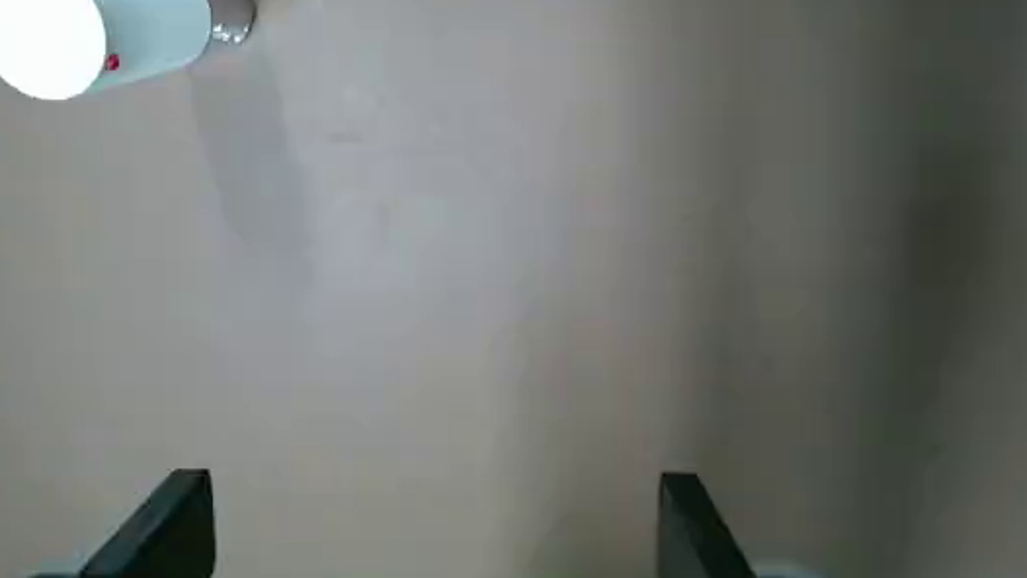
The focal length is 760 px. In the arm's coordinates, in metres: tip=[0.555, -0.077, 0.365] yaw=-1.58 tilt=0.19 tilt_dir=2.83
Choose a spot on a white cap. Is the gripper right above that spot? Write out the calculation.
White cap: pixel (38, 20)
Where the gripper would land: (510, 143)
Error right in the picture ≈ -0.197 m
Error up in the picture ≈ 0.087 m
Picture right, in the arm's axes = (cos(yaw), sin(yaw)) = (cos(-1.58), sin(-1.58)) = (-0.009, -1.000)
Picture up, in the arm's axes = (-sin(yaw), cos(yaw)) = (1.000, -0.009)
Move = error right × picture right + error up × picture up = -0.197 × (-0.009, -1.000) + 0.087 × (1.000, -0.009) = (0.089, 0.196) m
Goal = tip + move = (0.555, -0.077) + (0.089, 0.196) = (0.644, 0.119) m
Length of the move = √(0.089² + 0.196²) = 0.215 m
Lined up (within 0.02 m)? 0.215 ≥ 0.02, so no
